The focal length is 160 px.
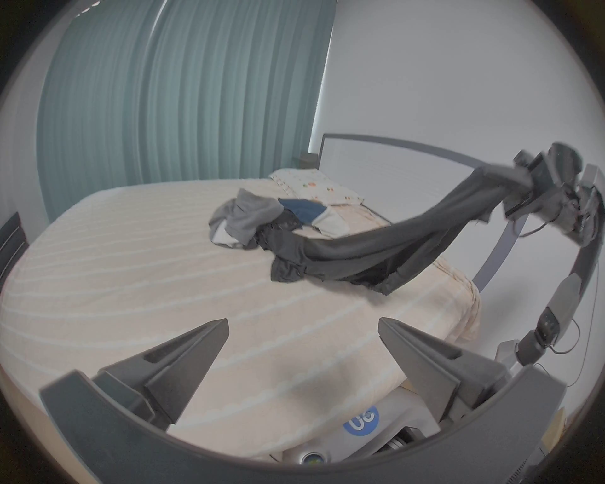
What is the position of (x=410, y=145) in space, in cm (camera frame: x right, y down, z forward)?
(53.2, -47.0, 63.3)

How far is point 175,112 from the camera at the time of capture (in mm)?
935

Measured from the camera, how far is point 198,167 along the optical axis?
130.1cm

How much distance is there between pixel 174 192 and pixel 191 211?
1.220 feet

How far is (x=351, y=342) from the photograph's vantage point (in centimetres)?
27.9

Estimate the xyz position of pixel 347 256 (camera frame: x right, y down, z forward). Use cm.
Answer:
(8.9, 3.0, 31.3)

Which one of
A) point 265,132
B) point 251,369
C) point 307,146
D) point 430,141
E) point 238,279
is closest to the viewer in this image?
point 251,369

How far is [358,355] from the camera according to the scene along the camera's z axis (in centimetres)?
25.7

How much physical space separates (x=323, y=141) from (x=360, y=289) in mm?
1355

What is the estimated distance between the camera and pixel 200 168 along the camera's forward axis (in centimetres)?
131.2

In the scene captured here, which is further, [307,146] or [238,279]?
[307,146]

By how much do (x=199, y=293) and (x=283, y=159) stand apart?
1.664m

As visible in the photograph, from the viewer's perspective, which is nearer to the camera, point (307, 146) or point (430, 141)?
point (430, 141)

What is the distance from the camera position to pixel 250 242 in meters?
0.472

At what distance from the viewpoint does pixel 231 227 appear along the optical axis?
442mm

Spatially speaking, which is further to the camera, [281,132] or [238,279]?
[281,132]

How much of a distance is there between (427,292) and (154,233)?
3.070ft

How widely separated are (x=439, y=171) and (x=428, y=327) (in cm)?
62.4

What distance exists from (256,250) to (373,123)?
101.3 centimetres

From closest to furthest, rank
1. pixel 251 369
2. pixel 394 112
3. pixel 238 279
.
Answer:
pixel 251 369, pixel 238 279, pixel 394 112

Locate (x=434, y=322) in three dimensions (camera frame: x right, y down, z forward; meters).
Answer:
(0.347, 0.211, 0.324)

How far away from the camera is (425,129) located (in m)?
0.553

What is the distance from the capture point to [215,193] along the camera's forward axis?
87.2 centimetres
